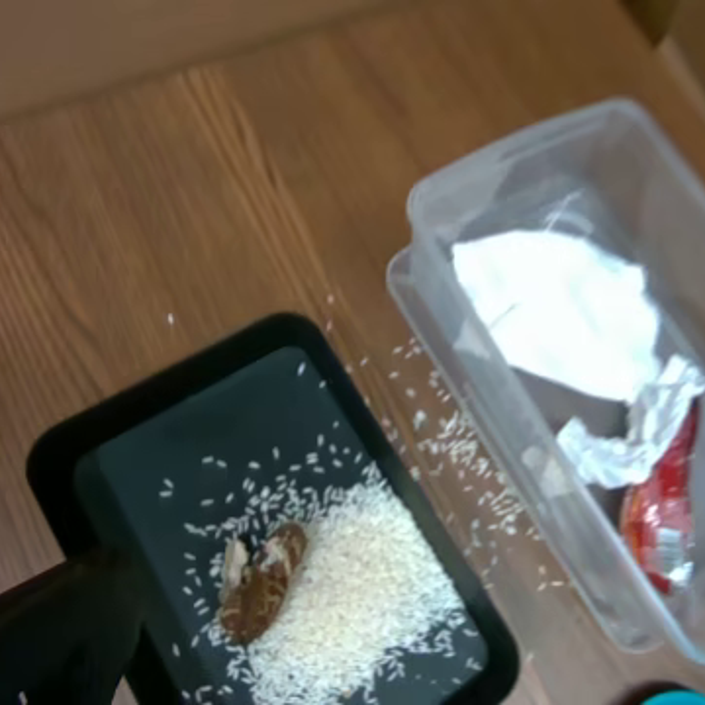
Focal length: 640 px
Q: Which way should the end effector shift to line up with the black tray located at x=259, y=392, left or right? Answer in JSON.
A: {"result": "left"}
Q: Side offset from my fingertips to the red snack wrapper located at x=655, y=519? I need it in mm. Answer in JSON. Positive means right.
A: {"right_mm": 141}
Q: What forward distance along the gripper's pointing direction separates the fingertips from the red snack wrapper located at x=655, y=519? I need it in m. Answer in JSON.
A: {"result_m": 0.27}
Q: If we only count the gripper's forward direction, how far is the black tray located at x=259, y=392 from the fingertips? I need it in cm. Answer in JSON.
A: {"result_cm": 30}
